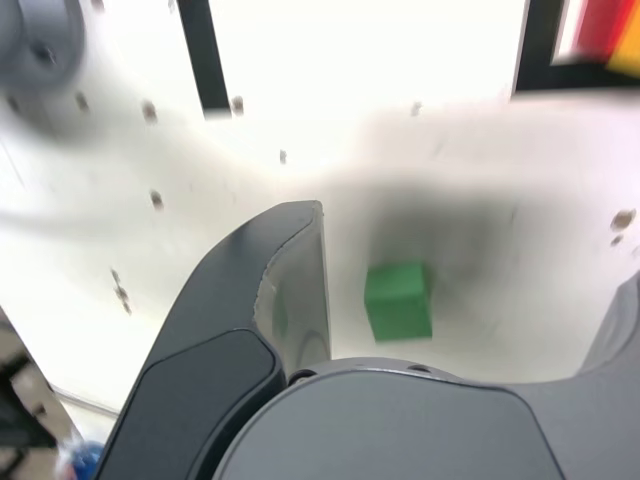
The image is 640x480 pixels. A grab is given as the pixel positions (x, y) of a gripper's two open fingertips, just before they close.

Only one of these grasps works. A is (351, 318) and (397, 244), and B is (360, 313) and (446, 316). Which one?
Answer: B

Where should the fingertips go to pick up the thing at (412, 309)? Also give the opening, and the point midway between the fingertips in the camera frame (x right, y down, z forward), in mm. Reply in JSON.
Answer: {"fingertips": [[356, 300], [444, 291]], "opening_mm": 64, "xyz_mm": [61, 41, 289]}

